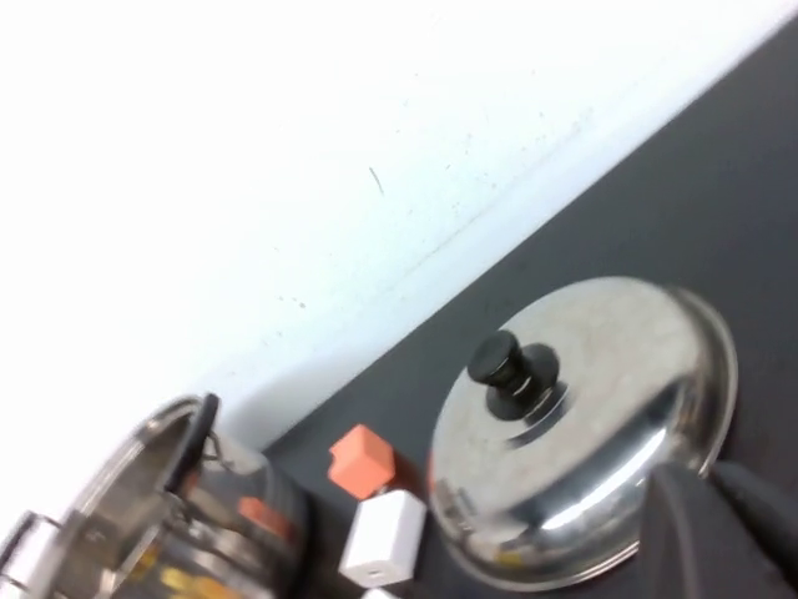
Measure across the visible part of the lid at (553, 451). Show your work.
Actual size ≈ 20.8 cm
Endpoints: (460, 561), (690, 293)
Size in the image = sqrt((690 - 460)^2 + (561 - 293)^2) = 353 px
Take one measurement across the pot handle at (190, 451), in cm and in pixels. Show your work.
Actual size ≈ 7.7 cm
Endpoints: (170, 493), (217, 398)
Size in the image = sqrt((217 - 170)^2 + (493 - 398)^2) = 106 px
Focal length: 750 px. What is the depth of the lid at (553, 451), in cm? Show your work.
Distance = focal length * actual size / size in the image = 750 * 20.8 / 353 = 44.2 cm
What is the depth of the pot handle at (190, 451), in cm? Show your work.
Distance = focal length * actual size / size in the image = 750 * 7.7 / 106 = 54.5 cm
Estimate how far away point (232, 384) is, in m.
0.765
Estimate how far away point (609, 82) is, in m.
0.585
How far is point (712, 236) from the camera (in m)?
0.471
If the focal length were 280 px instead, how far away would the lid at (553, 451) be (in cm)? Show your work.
Distance = focal length * actual size / size in the image = 280 * 20.8 / 353 = 16.5 cm
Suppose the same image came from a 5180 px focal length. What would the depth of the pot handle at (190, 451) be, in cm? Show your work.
Distance = focal length * actual size / size in the image = 5180 * 7.7 / 106 = 376.3 cm
